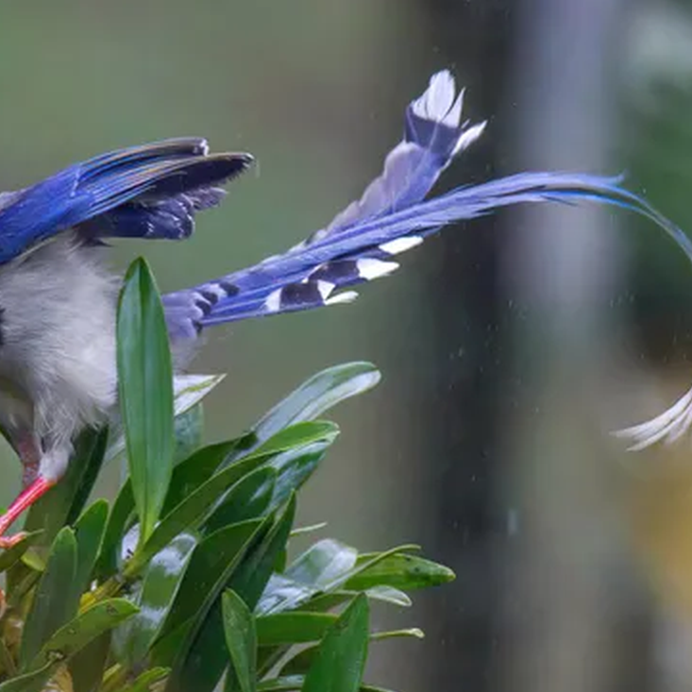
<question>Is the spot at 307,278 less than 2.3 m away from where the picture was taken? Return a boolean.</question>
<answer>True</answer>
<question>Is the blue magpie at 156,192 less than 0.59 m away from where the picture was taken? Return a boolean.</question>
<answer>False</answer>
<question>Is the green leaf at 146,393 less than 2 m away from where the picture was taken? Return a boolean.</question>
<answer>True</answer>
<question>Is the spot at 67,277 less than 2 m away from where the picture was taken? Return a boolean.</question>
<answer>True</answer>
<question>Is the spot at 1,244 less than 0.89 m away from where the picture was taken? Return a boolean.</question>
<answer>False</answer>
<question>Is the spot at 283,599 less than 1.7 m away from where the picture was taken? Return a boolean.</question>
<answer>True</answer>
